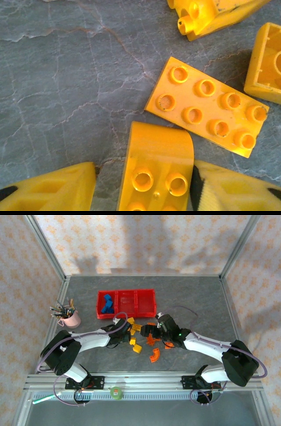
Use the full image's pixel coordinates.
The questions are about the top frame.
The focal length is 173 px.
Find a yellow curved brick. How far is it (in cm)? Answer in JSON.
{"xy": [156, 158], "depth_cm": 7.9}
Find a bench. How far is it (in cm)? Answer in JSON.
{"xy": [56, 79], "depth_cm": 9.5}
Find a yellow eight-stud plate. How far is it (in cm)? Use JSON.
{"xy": [206, 112], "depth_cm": 9.2}
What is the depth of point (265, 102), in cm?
10.7
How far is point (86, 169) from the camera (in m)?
0.08
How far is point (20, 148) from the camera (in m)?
0.09
